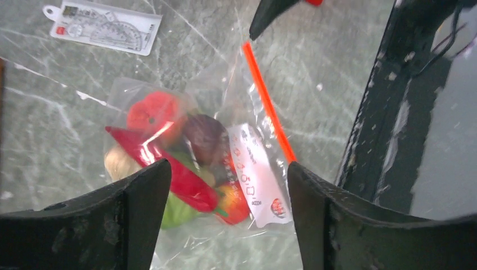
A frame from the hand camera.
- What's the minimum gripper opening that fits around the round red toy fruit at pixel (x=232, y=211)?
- about 37 mm
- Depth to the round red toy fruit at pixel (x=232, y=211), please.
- about 287 mm
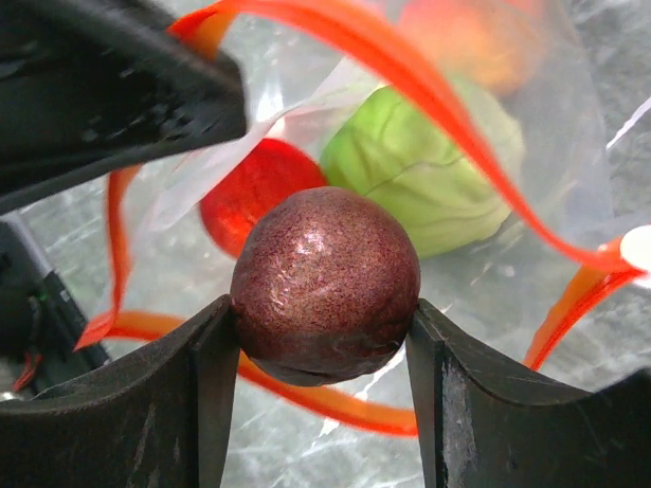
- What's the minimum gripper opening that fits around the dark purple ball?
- about 49 mm
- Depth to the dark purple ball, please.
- about 115 mm
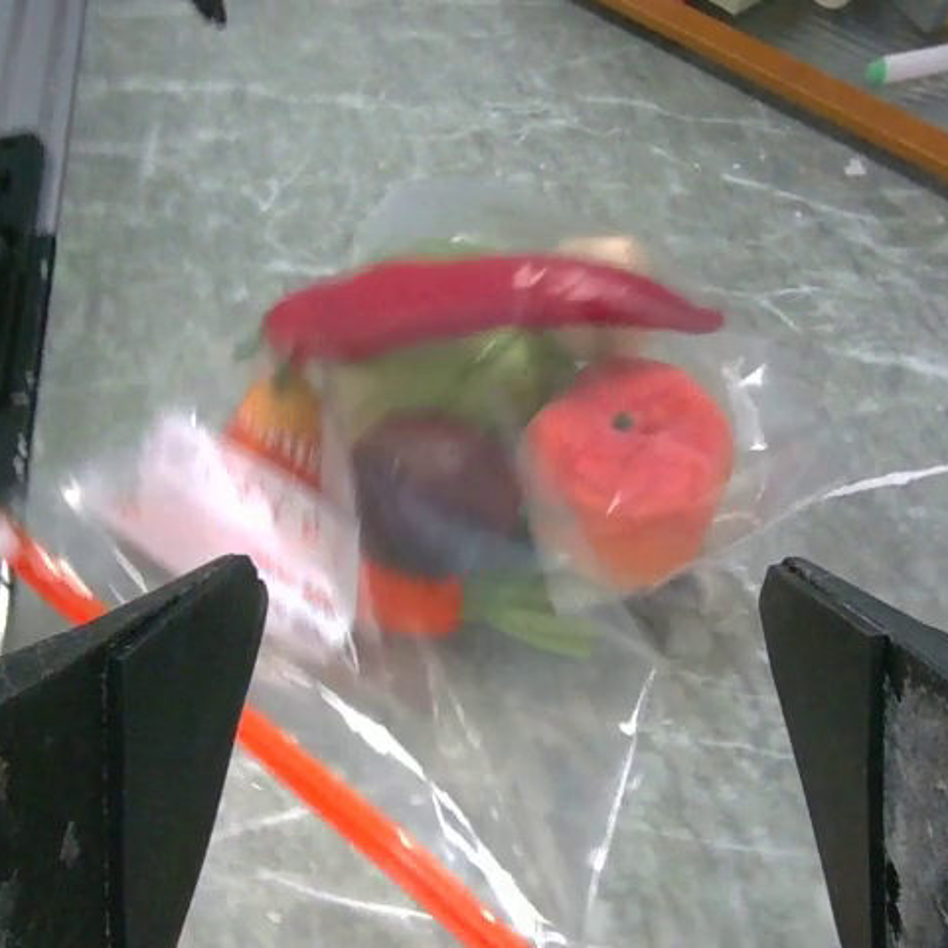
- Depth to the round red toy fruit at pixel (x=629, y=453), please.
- about 281 mm
